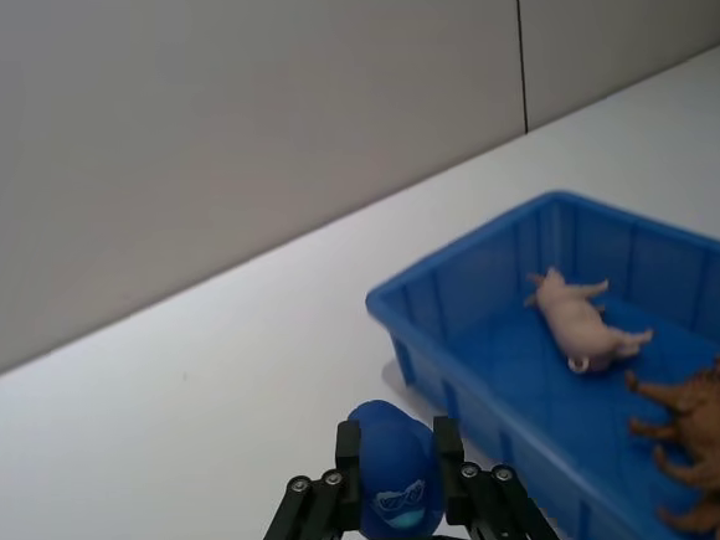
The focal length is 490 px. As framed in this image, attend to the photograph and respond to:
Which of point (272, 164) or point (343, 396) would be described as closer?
point (343, 396)

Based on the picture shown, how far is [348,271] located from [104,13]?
29.5 centimetres

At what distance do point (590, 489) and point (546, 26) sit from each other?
59.5 centimetres

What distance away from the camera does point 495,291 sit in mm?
359

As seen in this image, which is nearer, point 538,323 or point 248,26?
point 538,323

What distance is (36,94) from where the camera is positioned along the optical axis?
40.1cm

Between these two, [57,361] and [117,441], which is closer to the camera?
[117,441]

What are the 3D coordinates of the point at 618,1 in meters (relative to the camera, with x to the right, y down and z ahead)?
(0.343, -0.355, 0.636)

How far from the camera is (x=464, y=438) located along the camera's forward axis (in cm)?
29.4

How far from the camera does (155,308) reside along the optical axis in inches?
19.32

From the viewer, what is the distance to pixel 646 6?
0.66 metres

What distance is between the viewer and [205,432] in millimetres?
340

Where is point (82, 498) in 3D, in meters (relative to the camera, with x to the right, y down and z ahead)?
(-0.179, 0.148, 0.317)

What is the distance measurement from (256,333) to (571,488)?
0.956 ft

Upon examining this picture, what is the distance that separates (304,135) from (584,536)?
43.1 cm

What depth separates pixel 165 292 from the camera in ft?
1.68

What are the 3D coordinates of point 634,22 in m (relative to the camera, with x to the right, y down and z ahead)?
(0.380, -0.341, 0.662)

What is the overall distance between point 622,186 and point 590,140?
0.12m

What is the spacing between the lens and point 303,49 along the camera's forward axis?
48.3 cm

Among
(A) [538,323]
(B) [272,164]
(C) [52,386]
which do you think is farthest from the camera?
(B) [272,164]

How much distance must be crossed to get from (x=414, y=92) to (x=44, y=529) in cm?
51.3

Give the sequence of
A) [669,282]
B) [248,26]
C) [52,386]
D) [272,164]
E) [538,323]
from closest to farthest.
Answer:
[669,282]
[538,323]
[52,386]
[248,26]
[272,164]

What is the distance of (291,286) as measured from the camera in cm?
46.6
